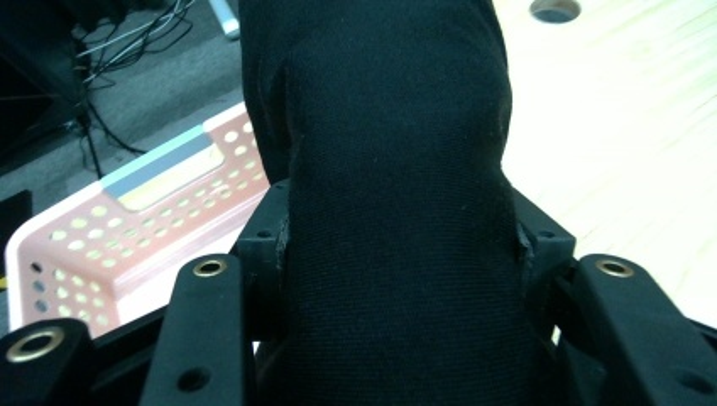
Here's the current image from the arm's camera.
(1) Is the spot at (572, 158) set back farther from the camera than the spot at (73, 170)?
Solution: No
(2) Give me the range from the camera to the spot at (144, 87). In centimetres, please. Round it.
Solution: 146 cm
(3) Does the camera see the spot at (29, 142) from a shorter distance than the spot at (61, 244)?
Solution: No
